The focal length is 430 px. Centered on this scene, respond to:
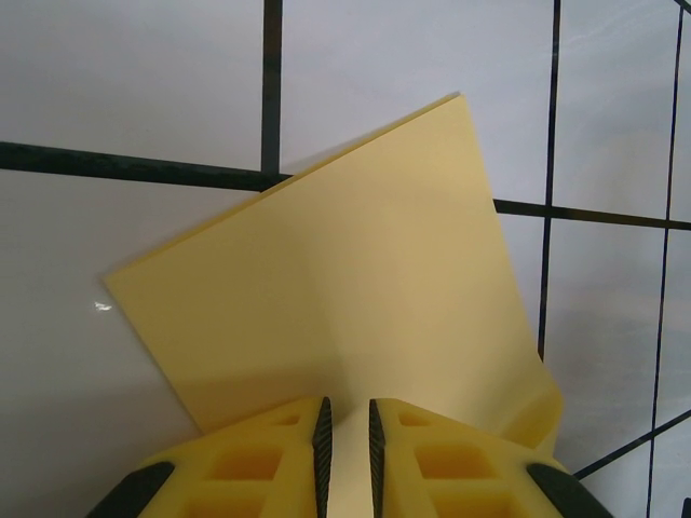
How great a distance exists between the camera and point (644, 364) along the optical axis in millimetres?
192

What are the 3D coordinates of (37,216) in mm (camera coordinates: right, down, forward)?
(-47, -7, 65)

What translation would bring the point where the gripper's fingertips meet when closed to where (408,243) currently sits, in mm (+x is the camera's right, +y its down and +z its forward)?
(15, -39, 14)

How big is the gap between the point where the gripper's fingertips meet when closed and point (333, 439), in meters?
0.009

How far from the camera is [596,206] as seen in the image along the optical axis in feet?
0.523

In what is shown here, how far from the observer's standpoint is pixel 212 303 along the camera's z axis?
81 millimetres

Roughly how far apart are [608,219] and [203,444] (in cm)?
16.5

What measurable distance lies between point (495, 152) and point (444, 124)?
0.87 inches

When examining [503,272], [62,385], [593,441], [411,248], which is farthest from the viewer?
[593,441]

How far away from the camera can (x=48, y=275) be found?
0.216 ft

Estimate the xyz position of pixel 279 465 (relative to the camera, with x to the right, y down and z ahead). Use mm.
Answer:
(-10, 31, 65)

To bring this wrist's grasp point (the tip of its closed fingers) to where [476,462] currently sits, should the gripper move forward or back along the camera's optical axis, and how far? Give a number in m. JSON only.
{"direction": "back", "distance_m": 0.024}

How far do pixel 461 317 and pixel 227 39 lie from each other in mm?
89

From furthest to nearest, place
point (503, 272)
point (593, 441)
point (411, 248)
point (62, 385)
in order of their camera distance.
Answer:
point (593, 441) > point (503, 272) > point (411, 248) > point (62, 385)

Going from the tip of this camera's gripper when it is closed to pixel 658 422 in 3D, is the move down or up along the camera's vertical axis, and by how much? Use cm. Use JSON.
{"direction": "down", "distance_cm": 4.4}

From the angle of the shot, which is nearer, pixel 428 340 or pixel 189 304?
pixel 189 304

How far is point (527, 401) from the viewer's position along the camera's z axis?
0.141m

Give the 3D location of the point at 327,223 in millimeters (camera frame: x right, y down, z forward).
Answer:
(-3, -8, 94)

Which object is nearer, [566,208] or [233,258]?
[233,258]

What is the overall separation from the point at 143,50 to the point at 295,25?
0.031 metres

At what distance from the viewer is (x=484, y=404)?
12.8cm

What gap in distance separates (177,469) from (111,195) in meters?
0.045

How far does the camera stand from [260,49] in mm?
83

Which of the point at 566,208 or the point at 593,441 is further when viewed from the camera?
the point at 593,441

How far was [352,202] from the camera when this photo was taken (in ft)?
0.319

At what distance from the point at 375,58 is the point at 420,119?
19 millimetres

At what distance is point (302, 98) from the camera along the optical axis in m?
0.089
